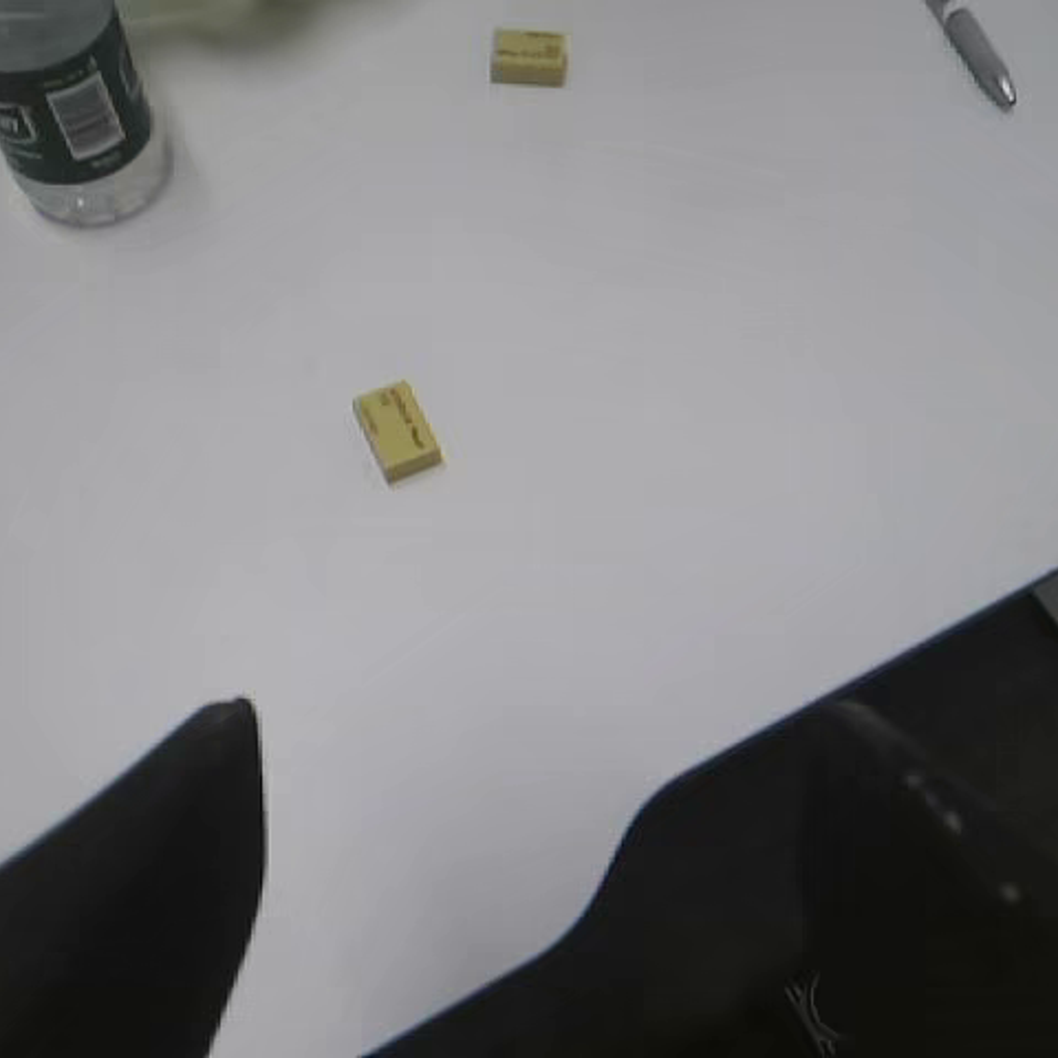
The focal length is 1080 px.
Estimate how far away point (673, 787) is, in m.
0.337
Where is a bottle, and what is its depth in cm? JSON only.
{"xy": [45, 65], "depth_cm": 37.0}
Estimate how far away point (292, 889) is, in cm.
31.7
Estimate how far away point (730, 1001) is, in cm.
100.4
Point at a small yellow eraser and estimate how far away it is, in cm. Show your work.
Position in the image: (530, 56)
Opposite edges: (492, 55), (567, 60)
Span in pixels = √((567 − 492)² + (60 − 55)²) = 75 px
True span ≈ 3.2 cm
Depth = focal length × true span ÷ span in pixels = 1080 × 3.2 ÷ 75 = 46.1 cm
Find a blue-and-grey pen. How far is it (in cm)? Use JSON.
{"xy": [966, 34], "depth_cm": 49.2}
